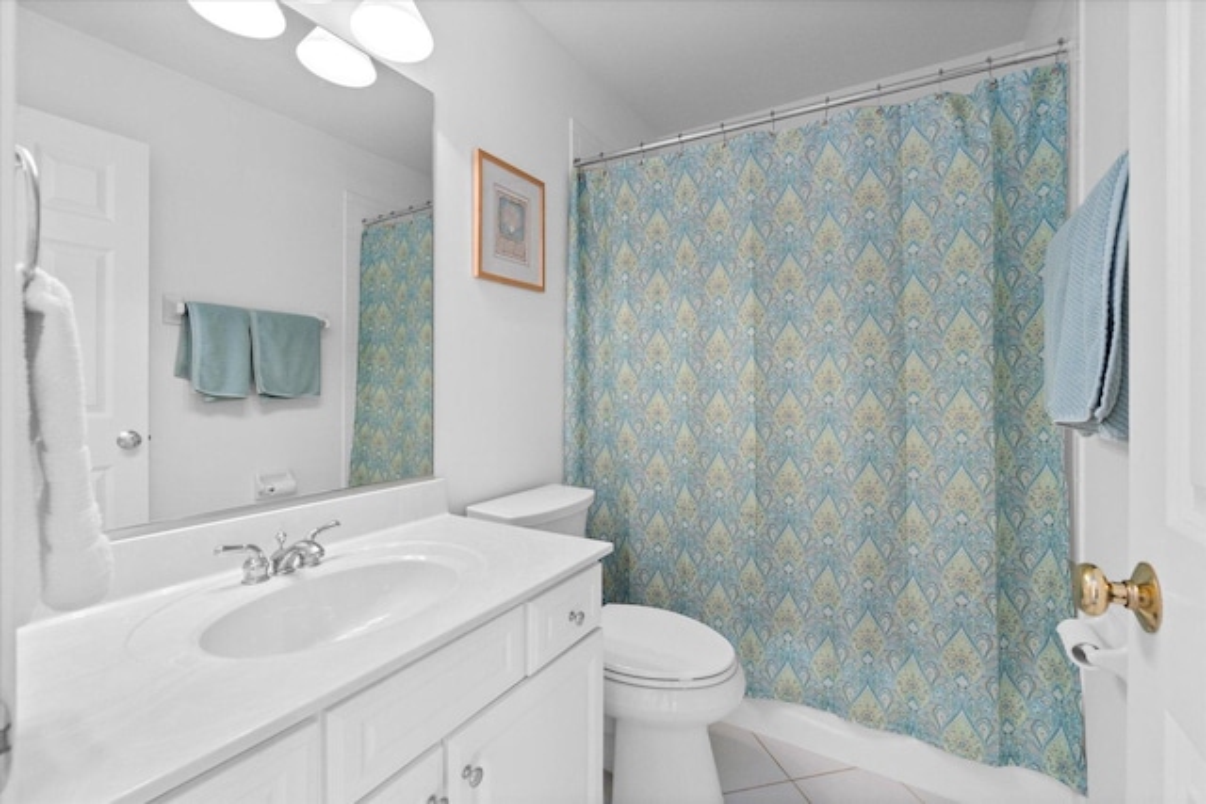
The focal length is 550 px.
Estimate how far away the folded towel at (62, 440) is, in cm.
50.3
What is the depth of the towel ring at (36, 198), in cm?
50.7
